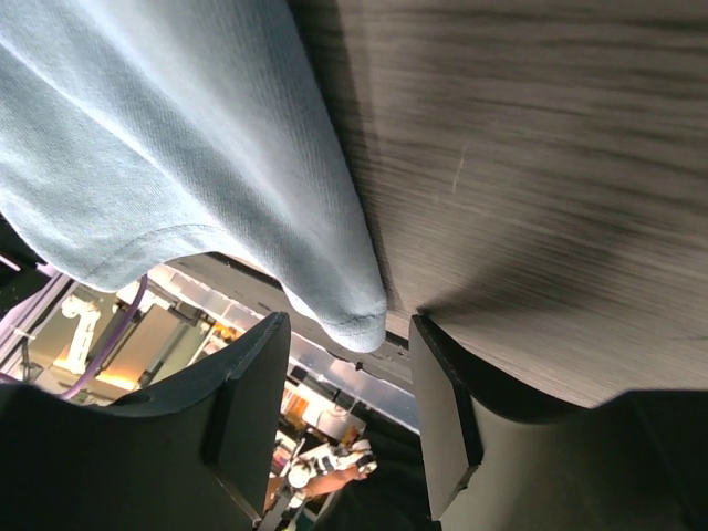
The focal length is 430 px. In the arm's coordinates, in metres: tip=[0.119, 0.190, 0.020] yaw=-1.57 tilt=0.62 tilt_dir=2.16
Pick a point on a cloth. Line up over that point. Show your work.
Cloth: pixel (168, 133)
Where the gripper would land: (347, 317)
Offset right in the image ≈ -0.044 m
Offset up in the image ≈ 0.069 m
Image right, in the arm's axes = (cos(yaw), sin(yaw)) = (cos(-1.57), sin(-1.57)) = (0.001, -1.000)
Image up, in the arm's axes = (-sin(yaw), cos(yaw)) = (1.000, 0.001)
Move = offset right · image right + offset up · image up = -0.044 · (0.001, -1.000) + 0.069 · (1.000, 0.001) = (0.069, 0.044) m
New position = tip + move = (0.119, 0.190) + (0.069, 0.044) = (0.188, 0.234) m
Length of the move = √(0.069² + 0.044²) = 0.082 m
Lined up to begin with (within 0.02 m)? 0.082 ≥ 0.02, so no
